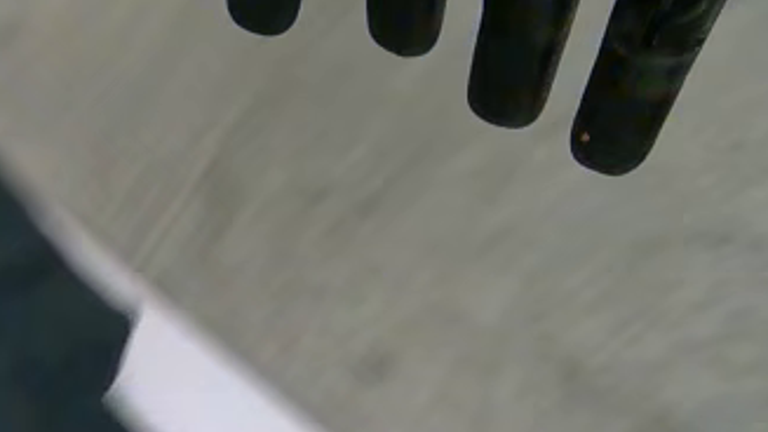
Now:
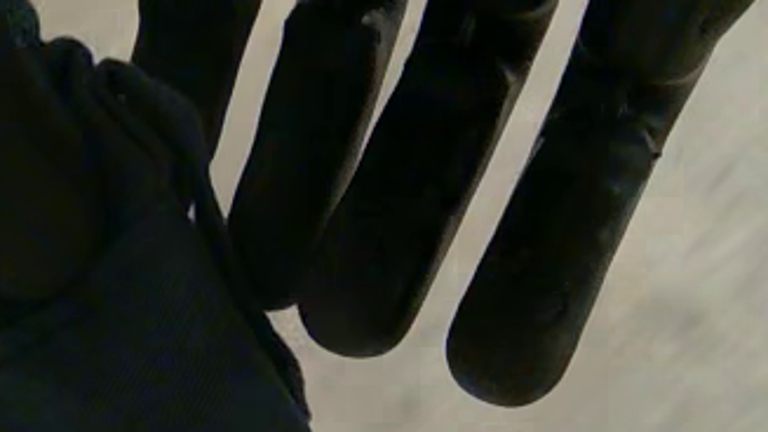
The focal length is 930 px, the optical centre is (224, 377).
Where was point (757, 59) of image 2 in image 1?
out of view
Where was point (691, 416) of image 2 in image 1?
out of view
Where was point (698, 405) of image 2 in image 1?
out of view
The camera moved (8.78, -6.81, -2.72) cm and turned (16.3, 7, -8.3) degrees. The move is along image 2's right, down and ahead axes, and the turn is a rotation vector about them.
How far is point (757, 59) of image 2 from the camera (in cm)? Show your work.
Same point in image 1: out of view, so can't triangulate
Estimated depth ~ 63.8 cm
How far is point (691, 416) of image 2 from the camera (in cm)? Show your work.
Same point in image 1: out of view, so can't triangulate
Estimated depth ~ 62.9 cm
